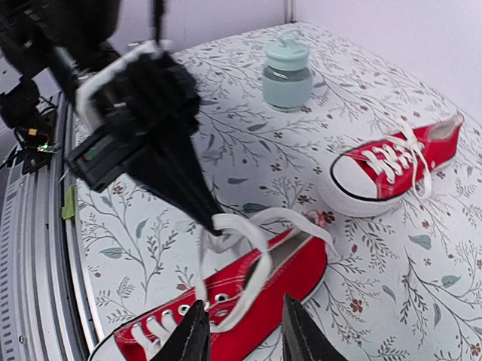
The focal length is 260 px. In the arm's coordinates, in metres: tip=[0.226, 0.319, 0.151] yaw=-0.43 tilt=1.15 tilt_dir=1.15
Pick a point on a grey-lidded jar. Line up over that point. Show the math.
Grey-lidded jar: pixel (287, 73)
Going straight down, the gripper lands at: (251, 336)
Offset right in the image: about 0.067 m
Offset up in the image: about 0.320 m
Image right, in the arm's axes = (cos(yaw), sin(yaw)) = (cos(-0.43), sin(-0.43)) = (0.909, -0.417)
Image up, in the arm's axes = (-sin(yaw), cos(yaw)) = (0.417, 0.909)
Move = offset right * image right + offset up * image up = 0.067 * (0.909, -0.417) + 0.320 * (0.417, 0.909) = (0.194, 0.263) m
Target = tip + move = (0.226, 0.319) + (0.194, 0.263) = (0.420, 0.582) m
Length of the move = sqrt(0.194^2 + 0.263^2) = 0.327 m
Lined up before moving (within 0.02 m)? 0.327 >= 0.02, so no
